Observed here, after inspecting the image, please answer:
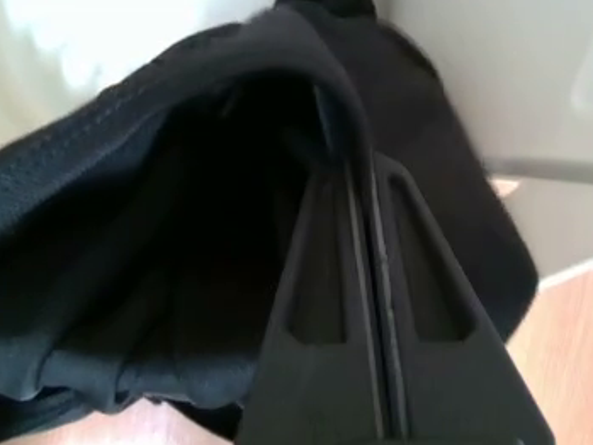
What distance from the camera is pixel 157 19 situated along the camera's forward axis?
0.44m

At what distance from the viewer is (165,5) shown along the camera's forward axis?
437 mm

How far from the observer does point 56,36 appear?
43.5cm

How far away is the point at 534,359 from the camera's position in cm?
48.1

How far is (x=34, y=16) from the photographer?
430 mm

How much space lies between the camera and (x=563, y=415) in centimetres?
48.7

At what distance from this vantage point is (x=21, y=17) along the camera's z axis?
0.43 metres

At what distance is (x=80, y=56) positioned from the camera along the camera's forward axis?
0.44 meters

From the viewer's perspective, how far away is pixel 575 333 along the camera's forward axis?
480 mm
